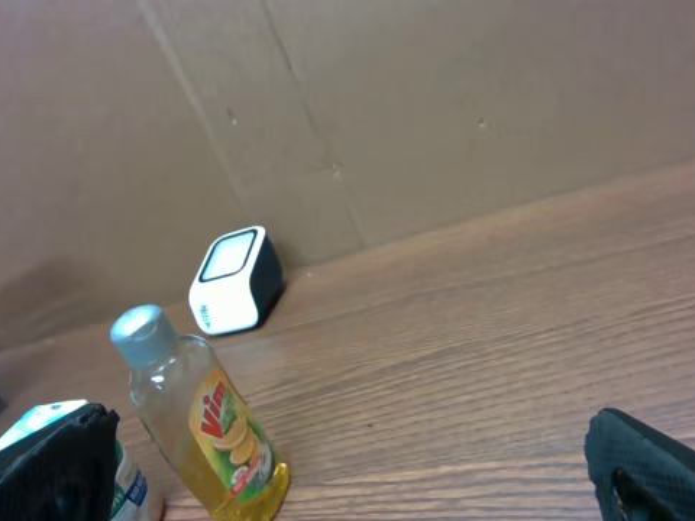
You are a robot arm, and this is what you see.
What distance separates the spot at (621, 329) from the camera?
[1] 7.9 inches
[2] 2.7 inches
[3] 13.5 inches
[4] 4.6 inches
[3]
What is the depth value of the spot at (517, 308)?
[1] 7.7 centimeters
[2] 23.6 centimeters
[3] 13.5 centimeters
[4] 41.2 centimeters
[4]
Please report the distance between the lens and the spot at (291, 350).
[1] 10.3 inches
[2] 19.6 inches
[2]
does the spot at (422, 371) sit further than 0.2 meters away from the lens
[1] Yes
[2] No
[1]
